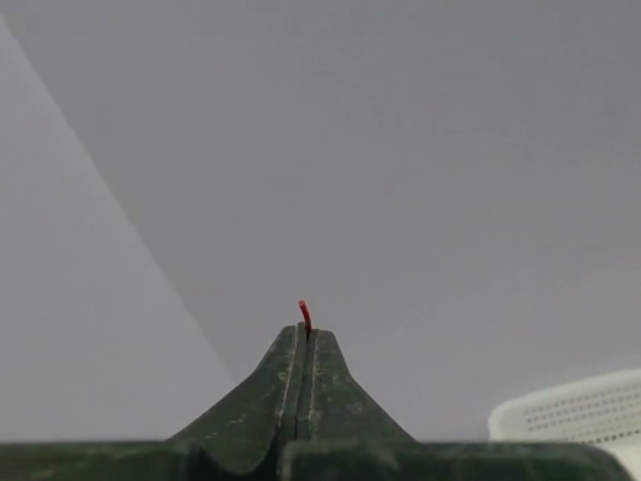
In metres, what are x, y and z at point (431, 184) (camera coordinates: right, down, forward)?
(0.128, -0.063, 0.651)

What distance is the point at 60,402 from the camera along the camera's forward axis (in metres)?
0.458

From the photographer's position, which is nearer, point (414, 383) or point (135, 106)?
point (135, 106)

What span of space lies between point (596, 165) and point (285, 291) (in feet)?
1.300

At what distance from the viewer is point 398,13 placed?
1.832ft

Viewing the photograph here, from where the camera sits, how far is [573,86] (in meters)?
0.597

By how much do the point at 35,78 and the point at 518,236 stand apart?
55.9 centimetres

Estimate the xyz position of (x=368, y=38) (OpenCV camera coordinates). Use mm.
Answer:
(47, -198, 569)

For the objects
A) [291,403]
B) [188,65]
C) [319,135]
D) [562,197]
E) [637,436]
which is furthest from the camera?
[637,436]

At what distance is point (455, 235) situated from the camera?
682mm

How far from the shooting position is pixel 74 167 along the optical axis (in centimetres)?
60.6

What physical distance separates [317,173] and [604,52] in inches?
12.62

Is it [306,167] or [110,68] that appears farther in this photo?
[306,167]

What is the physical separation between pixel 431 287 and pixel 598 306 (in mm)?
226

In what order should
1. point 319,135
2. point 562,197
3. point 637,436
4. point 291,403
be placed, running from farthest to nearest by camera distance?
point 637,436, point 562,197, point 319,135, point 291,403

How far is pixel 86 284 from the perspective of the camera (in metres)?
0.553

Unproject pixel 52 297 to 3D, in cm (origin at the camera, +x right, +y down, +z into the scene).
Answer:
(-23.8, 5.1, 50.5)

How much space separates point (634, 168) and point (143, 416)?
60.0 centimetres

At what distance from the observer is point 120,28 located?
56.1 cm

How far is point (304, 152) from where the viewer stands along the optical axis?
628 millimetres

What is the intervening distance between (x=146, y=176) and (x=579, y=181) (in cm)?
49.2

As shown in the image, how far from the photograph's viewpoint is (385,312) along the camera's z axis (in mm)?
733

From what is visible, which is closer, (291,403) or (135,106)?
(291,403)
